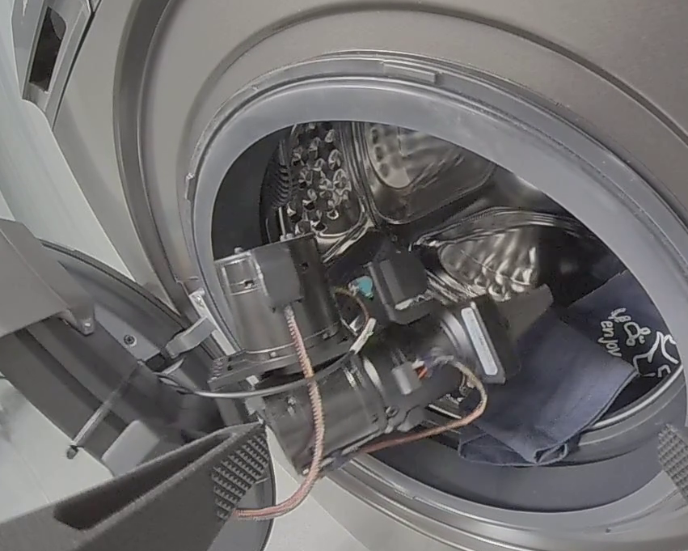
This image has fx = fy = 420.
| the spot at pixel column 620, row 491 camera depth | 20 cm. |
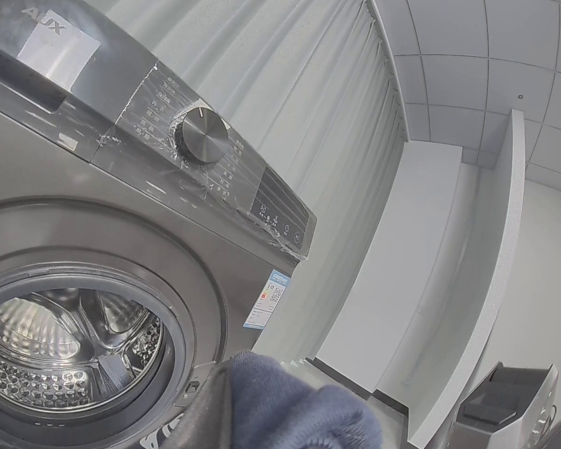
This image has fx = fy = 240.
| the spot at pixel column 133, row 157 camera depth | 19 cm. |
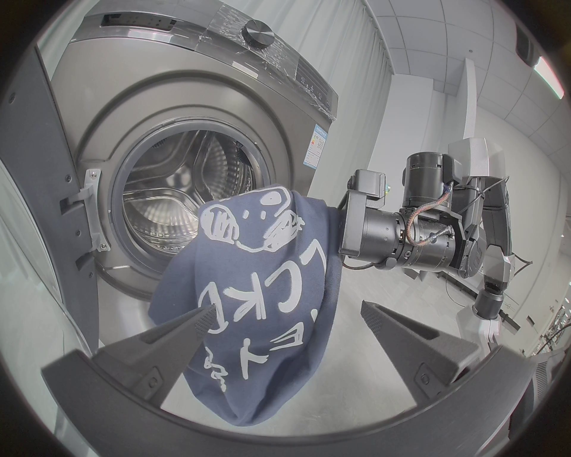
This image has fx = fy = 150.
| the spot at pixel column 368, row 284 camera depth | 106 cm. |
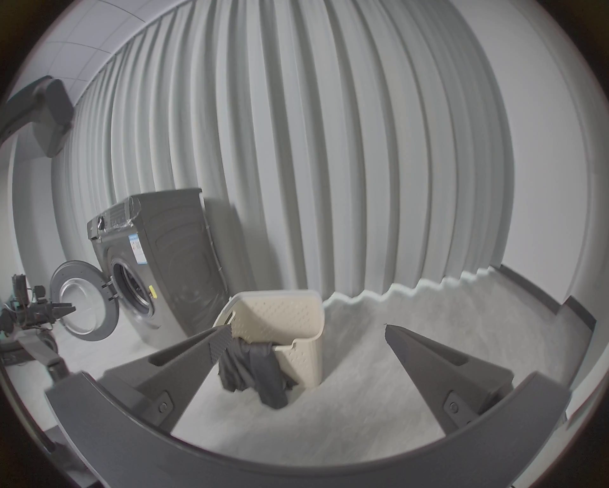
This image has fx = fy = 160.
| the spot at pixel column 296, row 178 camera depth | 87 cm. |
